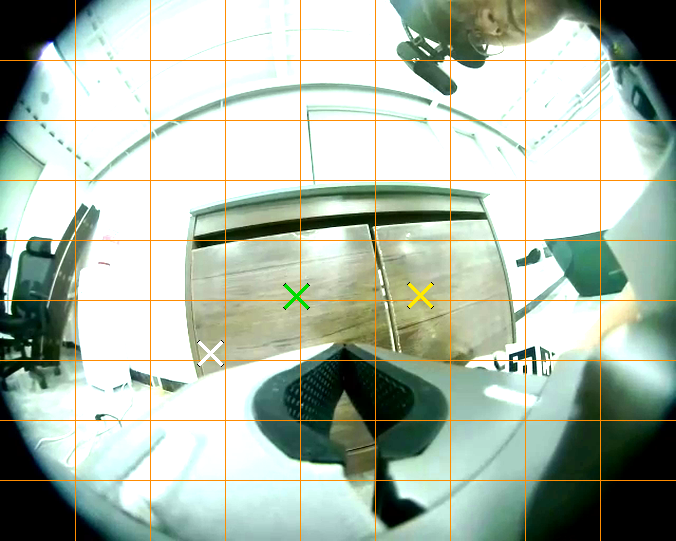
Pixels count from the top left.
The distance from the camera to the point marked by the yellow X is 27.9 cm.
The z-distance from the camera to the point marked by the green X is 26.0 cm.
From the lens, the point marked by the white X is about 21.9 cm away.
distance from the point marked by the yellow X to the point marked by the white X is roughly 40.2 cm
